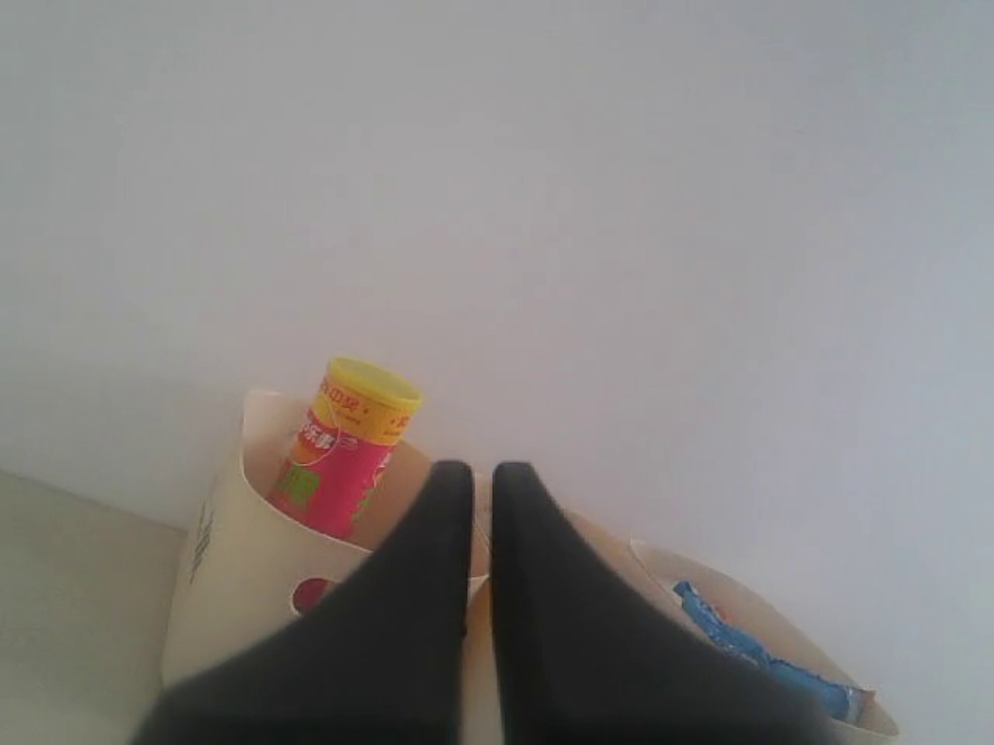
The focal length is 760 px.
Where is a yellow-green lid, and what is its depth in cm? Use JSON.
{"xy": [367, 379], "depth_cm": 48.4}
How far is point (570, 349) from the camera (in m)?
0.682
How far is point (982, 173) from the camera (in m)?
0.666
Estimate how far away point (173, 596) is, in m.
0.572
